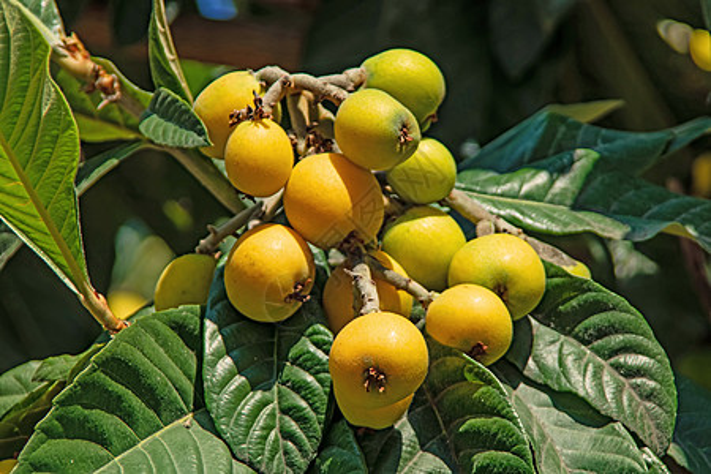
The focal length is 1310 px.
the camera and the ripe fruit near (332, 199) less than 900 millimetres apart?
Yes.
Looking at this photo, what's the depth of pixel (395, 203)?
About 21.8 inches.
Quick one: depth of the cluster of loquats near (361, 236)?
About 20.2 inches.
